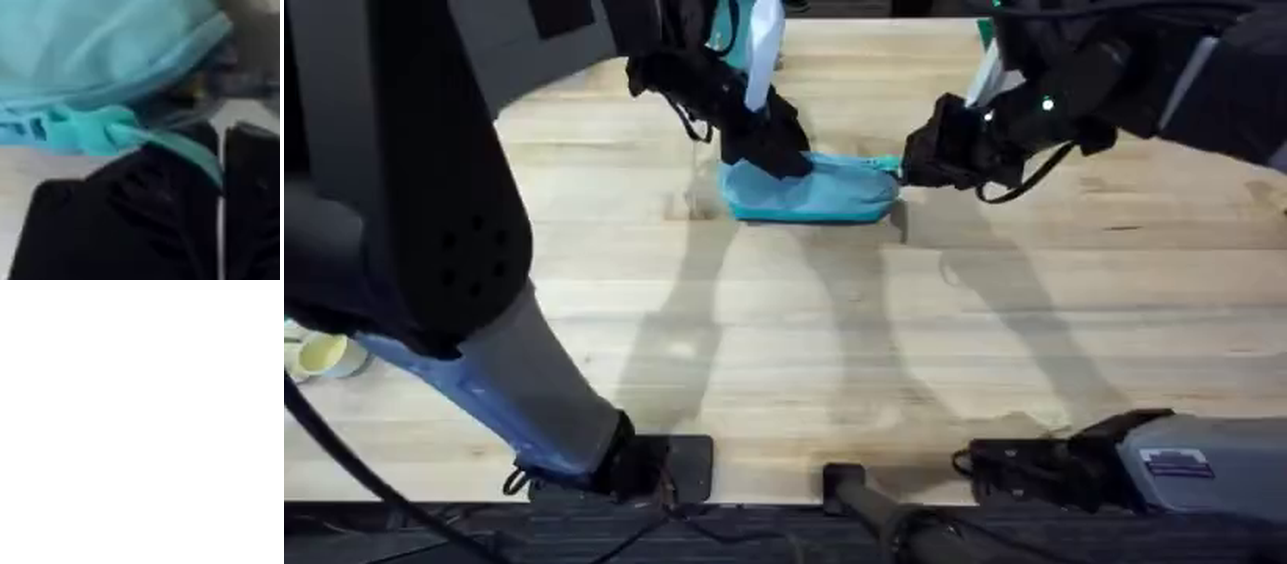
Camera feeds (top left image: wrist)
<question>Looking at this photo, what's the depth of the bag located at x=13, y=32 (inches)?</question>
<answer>9.5 in</answer>
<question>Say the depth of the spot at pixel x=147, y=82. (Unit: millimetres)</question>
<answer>223 mm</answer>
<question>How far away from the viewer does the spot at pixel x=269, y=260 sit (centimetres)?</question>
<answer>12.9 cm</answer>
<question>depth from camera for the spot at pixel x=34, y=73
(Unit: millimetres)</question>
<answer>224 mm</answer>
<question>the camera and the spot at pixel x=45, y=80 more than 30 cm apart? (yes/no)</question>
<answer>no</answer>
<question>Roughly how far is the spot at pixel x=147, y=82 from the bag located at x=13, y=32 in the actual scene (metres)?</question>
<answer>0.053 m</answer>
